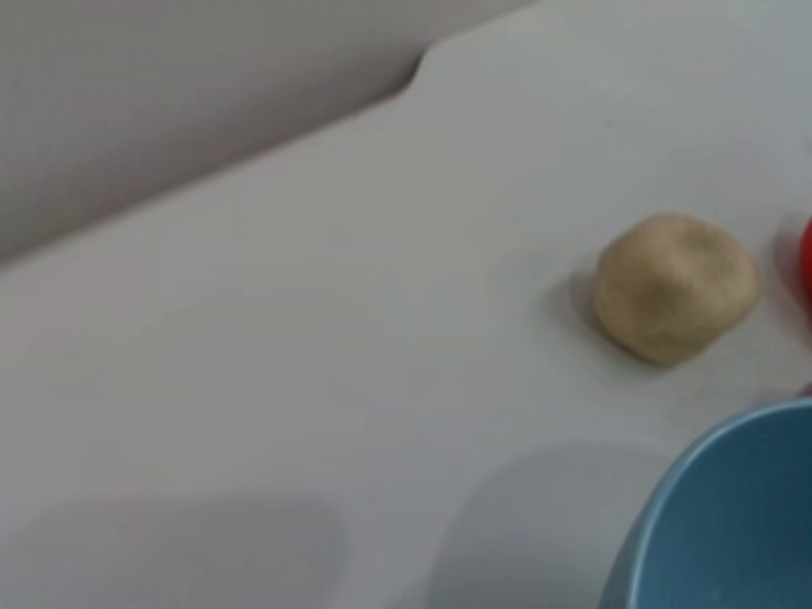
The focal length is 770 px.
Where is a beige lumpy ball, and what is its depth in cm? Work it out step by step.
Location: (675, 287)
Edge pixels: (605, 335), (733, 238)
Apparent size = sqrt((733 - 605)^2 + (335 - 238)^2) = 161 px
Physical size: about 6.2 cm
Distance = focal length * physical size / apparent size = 770 * 6.2 / 161 = 29.7 cm
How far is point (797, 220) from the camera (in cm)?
39.8
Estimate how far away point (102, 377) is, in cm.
27.9
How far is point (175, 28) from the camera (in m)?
0.309
